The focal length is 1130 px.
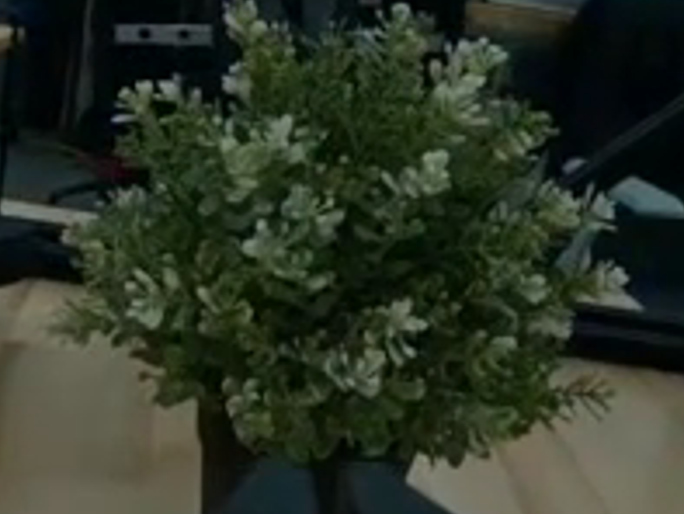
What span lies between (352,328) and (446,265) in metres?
0.037

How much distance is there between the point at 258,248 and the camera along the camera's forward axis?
34.5 centimetres

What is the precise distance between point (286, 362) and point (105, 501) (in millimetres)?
178

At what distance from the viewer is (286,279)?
34.2 centimetres

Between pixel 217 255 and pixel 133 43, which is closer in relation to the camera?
pixel 217 255

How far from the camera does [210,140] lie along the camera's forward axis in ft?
1.229

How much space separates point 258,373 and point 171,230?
6.1 cm

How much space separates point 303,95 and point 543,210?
0.292 ft

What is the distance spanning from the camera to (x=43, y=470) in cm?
49.9

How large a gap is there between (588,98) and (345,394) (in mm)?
1951

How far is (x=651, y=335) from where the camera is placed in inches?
31.92

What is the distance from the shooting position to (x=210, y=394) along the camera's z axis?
35.5cm

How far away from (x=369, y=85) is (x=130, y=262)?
100 millimetres

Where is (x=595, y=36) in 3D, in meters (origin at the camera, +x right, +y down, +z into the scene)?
(0.466, -0.409, 2.194)

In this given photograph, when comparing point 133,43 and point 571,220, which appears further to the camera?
point 133,43

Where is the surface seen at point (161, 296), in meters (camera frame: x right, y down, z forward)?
(-0.059, 0.013, 0.361)

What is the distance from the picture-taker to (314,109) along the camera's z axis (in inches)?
15.02

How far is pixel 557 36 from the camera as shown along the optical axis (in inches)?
89.21

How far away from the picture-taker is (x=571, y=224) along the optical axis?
377 mm

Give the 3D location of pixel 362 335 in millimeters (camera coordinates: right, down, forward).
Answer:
(5, 24, 343)
